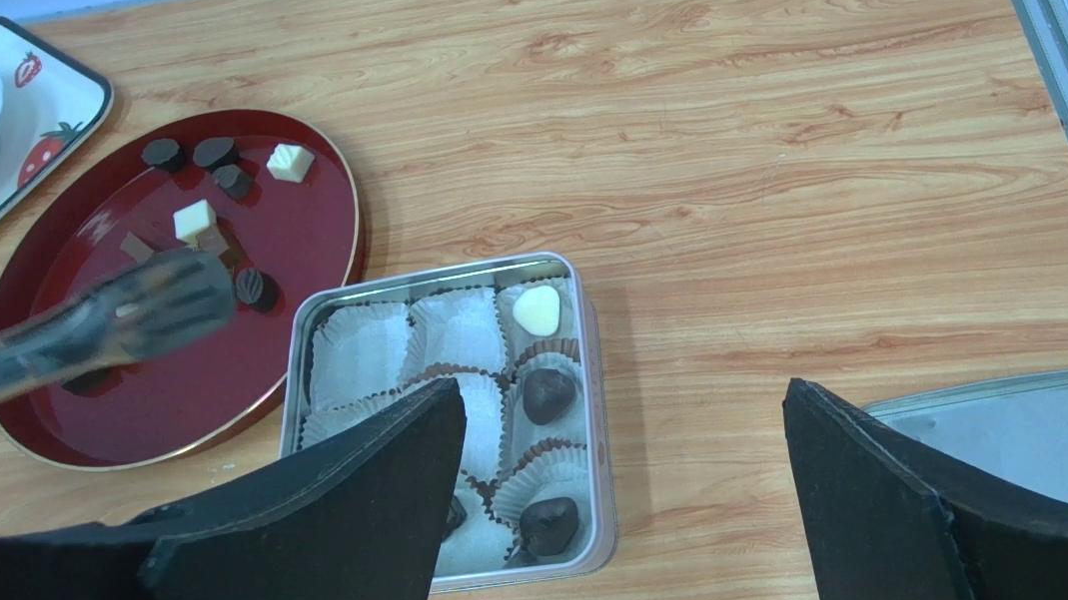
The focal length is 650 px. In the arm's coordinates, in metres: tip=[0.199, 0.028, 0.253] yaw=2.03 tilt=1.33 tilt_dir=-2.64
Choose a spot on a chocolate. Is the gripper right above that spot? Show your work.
Chocolate: pixel (545, 386)
Spot straight below the gripper: (688, 532)
Offset right in the picture ≈ -0.080 m
Offset up in the picture ≈ 0.082 m
Picture right, in the arm's axes = (cos(yaw), sin(yaw)) = (cos(2.03), sin(2.03)) = (-0.443, 0.896)
Picture up, in the arm's axes = (-sin(yaw), cos(yaw)) = (-0.896, -0.443)
Move = offset right × picture right + offset up × picture up = -0.080 × (-0.443, 0.896) + 0.082 × (-0.896, -0.443) = (-0.038, -0.108) m
Goal = tip + move = (0.199, 0.028) + (-0.038, -0.108) = (0.161, -0.080) m
Distance to move = √((-0.038)² + (-0.108)²) = 0.114 m
Lined up (within 0.02 m)? 0.114 ≥ 0.02, so no
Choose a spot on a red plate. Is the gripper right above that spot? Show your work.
Red plate: pixel (181, 399)
Spot straight below the gripper: (688, 532)
Offset right in the picture ≈ -0.355 m
Offset up in the picture ≈ 0.094 m
Picture right, in the arm's axes = (cos(yaw), sin(yaw)) = (cos(2.03), sin(2.03)) = (-0.443, 0.896)
Picture up, in the arm's axes = (-sin(yaw), cos(yaw)) = (-0.896, -0.443)
Move = offset right × picture right + offset up × picture up = -0.355 × (-0.443, 0.896) + 0.094 × (-0.896, -0.443) = (0.073, -0.360) m
Goal = tip + move = (0.199, 0.028) + (0.073, -0.360) = (0.272, -0.332) m
Distance to move = √(0.073² + (-0.360)²) = 0.367 m
Lined up (within 0.02 m)? 0.367 ≥ 0.02, so no
